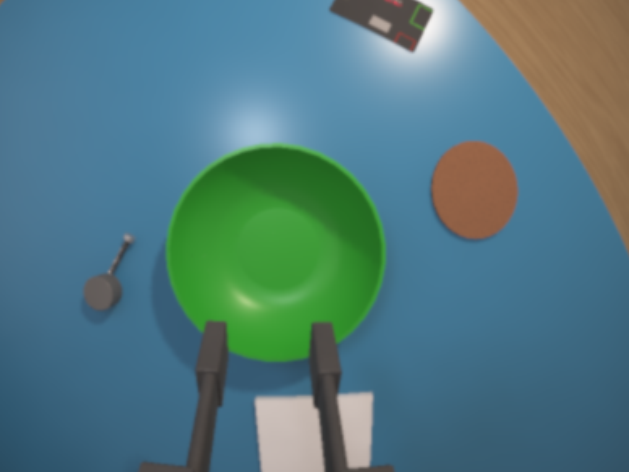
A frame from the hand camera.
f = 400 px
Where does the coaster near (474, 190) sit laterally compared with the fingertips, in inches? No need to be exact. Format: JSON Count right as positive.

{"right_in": 7}

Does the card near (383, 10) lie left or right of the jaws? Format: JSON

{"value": "right"}

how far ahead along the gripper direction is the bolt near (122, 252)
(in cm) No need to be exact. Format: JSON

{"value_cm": 17}

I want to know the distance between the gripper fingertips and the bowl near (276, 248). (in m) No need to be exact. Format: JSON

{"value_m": 0.17}

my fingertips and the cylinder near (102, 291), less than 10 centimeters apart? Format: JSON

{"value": false}

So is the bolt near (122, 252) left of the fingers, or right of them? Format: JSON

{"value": "left"}

